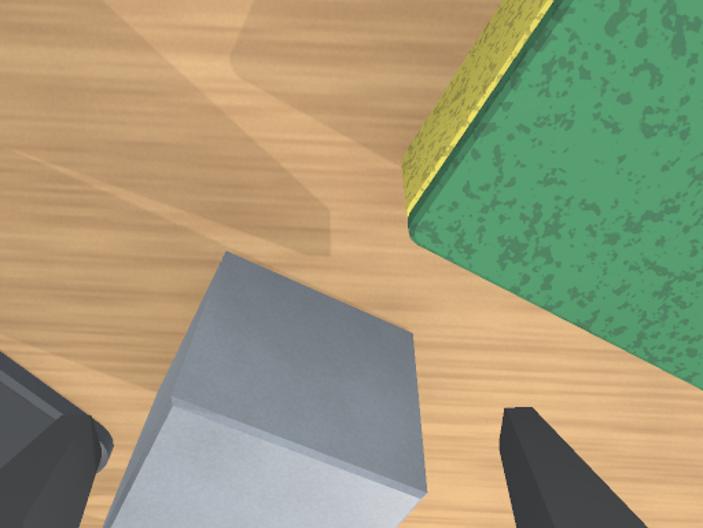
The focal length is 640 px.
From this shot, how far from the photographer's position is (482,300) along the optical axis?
6.56 inches

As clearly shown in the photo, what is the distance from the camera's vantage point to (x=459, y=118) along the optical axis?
11.8 centimetres

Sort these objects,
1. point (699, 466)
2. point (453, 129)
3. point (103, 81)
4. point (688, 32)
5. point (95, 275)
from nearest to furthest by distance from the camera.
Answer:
1. point (688, 32)
2. point (453, 129)
3. point (103, 81)
4. point (95, 275)
5. point (699, 466)

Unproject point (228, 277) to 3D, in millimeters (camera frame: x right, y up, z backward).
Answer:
(-29, -3, -151)

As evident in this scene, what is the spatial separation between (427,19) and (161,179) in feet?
0.231

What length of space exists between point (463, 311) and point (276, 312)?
5.1 cm

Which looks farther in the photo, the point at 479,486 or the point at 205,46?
the point at 479,486

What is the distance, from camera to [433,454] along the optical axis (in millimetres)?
197

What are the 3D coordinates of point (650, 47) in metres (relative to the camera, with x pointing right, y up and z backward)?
(0.046, 0.033, -0.098)

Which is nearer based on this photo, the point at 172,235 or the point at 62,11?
the point at 62,11

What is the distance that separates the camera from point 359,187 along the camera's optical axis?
151 mm

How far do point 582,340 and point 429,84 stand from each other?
0.083 metres

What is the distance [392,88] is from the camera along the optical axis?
138 mm

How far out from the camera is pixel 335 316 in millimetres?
160

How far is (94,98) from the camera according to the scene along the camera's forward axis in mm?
141

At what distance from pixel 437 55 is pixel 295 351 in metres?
0.071

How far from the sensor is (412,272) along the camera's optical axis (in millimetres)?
163

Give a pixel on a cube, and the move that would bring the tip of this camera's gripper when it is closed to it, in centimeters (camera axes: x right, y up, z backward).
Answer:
(279, 415), offset (-0.3, 0.5, 1.1)
